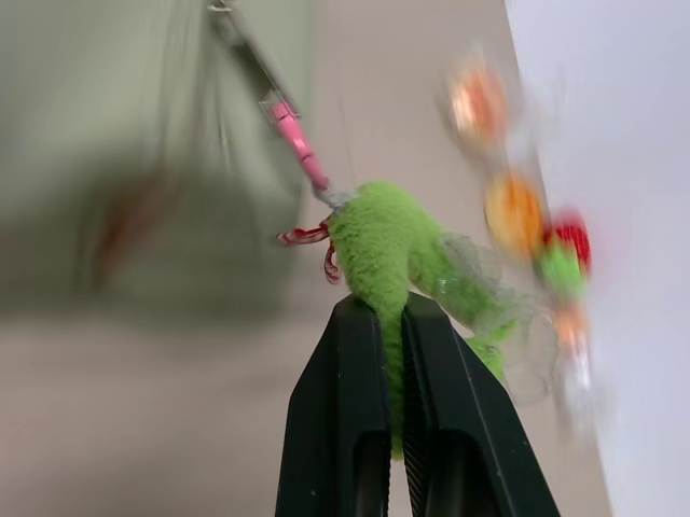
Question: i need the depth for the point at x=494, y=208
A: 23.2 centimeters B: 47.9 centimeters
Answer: B

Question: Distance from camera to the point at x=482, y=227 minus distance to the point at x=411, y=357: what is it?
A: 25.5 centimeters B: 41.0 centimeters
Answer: B

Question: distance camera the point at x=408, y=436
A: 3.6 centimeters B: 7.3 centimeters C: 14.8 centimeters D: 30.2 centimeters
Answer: B

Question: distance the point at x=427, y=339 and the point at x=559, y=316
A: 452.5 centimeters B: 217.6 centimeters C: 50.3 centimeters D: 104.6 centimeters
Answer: C

